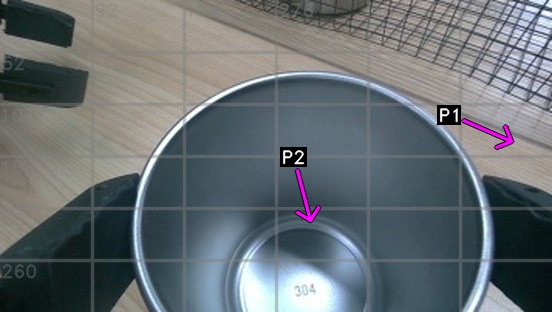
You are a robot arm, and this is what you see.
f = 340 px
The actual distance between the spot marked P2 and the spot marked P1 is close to 0.161 m.
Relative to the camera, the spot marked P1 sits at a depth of 0.207 m.
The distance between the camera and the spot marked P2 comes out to 0.123 m.
